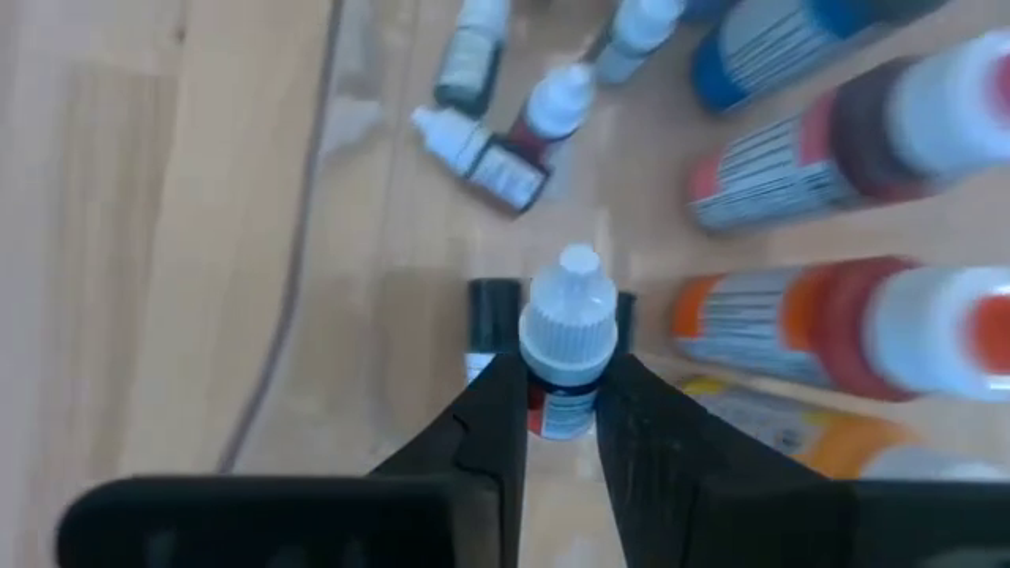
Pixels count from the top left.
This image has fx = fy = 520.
Looking from the camera, where would a wedge on the small bottle at (x=881, y=328) stop it from drifting sideways into the white cap at (x=565, y=321), left or right?
Answer:
left
If the robot clears objects from left to right in the image, which does it pick first, the yellow bottle at (x=854, y=447) or the white cap at (x=565, y=321)?
Answer:
the white cap
Is it false that the small bottle at (x=881, y=328) sits left of the photo's centre?
Answer:
yes
